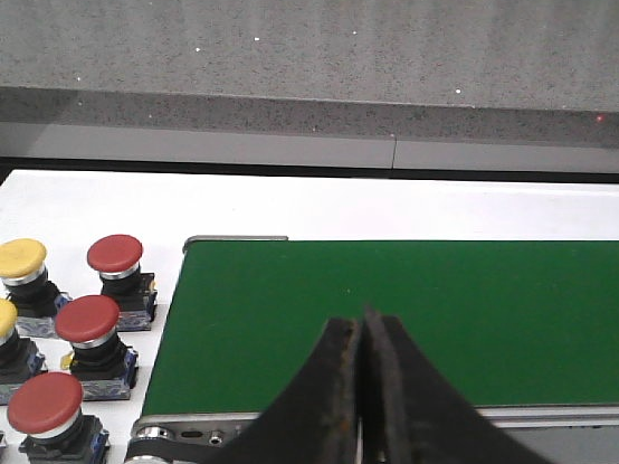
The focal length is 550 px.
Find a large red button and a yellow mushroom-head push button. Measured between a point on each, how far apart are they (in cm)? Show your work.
Large red button: pixel (115, 252), depth ≈ 40.3 cm
Yellow mushroom-head push button: pixel (36, 296), depth ≈ 40.8 cm
Offset in the image plane ≈ 6.9 cm
Depth offset = 40.8 - 40.3 = 0.5 cm
Straight-line distance = √(offset in the image plane² + depth offset²) = √(6.9² + 0.5²) = 6.9 cm
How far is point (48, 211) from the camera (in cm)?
54.7
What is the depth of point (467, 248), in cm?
43.6
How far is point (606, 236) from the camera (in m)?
0.57
